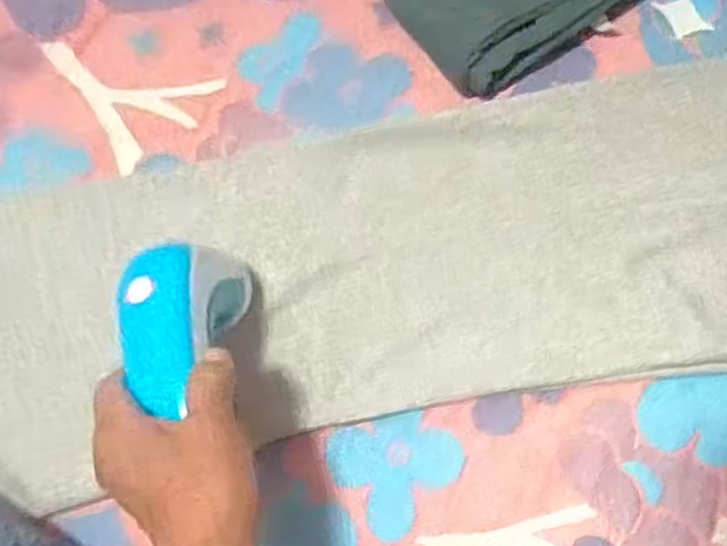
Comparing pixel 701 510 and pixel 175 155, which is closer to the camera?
pixel 701 510

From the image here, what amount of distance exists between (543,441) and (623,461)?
0.185 feet

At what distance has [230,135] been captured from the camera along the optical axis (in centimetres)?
62.6

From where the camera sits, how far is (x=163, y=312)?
475 mm

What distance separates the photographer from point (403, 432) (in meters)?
0.505

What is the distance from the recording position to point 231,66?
25.59 inches

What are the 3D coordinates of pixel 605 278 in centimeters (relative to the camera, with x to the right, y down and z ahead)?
(17.3, 0.3, 50.4)

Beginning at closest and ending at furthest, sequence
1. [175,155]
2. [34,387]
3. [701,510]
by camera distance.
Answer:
1. [701,510]
2. [34,387]
3. [175,155]

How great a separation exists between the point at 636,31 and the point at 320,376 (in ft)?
1.185

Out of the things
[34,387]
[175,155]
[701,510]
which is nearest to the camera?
[701,510]

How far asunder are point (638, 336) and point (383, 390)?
182 mm

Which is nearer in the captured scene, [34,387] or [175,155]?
[34,387]

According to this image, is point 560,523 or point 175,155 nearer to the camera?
point 560,523

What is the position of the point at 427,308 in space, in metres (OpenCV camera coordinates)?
(0.049, 0.026, 0.530)

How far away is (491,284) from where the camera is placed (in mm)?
524

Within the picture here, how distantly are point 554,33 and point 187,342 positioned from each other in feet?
1.150

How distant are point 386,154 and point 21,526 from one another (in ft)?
1.127

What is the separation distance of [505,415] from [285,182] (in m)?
0.241

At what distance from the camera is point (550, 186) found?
535mm

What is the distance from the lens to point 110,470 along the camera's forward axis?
16.59 inches

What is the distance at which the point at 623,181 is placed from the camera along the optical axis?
525 mm

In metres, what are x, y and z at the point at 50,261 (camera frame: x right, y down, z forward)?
(-0.207, -0.003, 0.596)

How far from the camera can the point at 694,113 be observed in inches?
20.88
